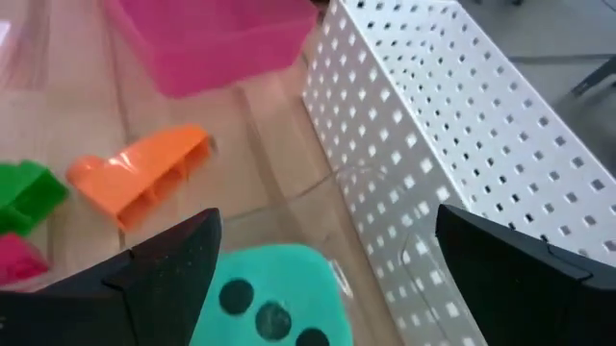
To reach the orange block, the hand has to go left.
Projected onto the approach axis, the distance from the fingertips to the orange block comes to 4.4 inches.
